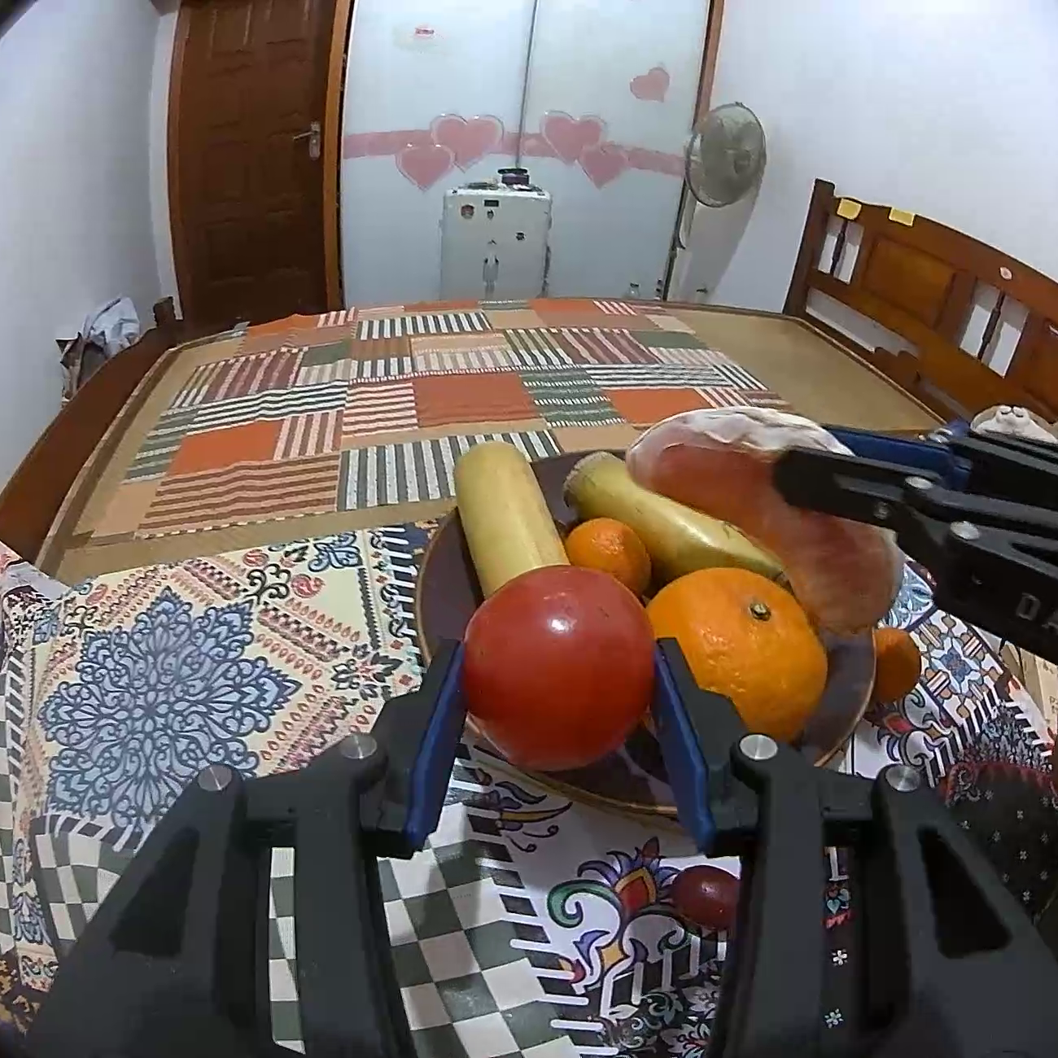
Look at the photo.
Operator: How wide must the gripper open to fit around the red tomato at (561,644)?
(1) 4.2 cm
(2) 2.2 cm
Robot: (1) 4.2 cm
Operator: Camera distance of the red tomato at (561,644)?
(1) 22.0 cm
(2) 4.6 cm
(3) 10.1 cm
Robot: (3) 10.1 cm
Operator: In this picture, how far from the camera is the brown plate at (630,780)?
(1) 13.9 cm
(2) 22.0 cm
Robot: (1) 13.9 cm
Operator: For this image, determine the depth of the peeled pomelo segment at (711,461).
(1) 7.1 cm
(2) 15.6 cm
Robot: (2) 15.6 cm
